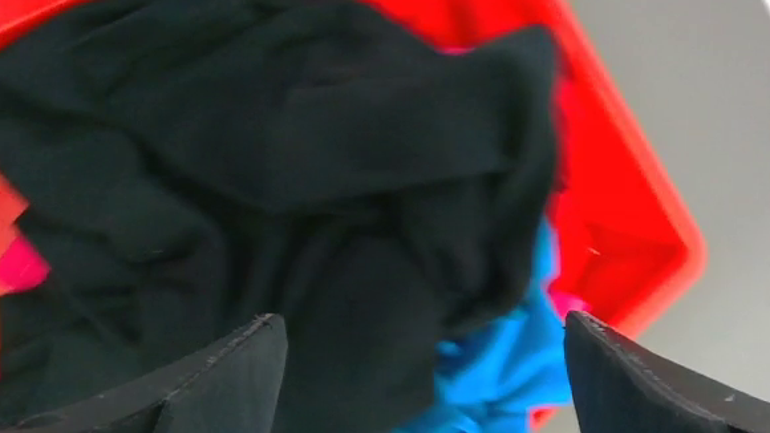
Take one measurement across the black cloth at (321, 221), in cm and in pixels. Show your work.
Physical span ≈ 20.7 cm
Opposite edges: (17, 189), (532, 244)
Span in pixels = √((532 - 17)² + (244 - 189)²) = 518 px
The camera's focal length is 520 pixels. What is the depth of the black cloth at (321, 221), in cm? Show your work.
Depth = focal length × physical span / span in pixels = 520 × 20.7 / 518 = 20.8 cm
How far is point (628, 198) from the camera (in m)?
0.319
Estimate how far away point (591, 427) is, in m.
0.125
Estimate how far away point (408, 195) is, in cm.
17.1
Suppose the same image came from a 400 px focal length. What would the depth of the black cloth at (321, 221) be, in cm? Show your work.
Depth = focal length × physical span / span in pixels = 400 × 20.7 / 518 = 16.0 cm
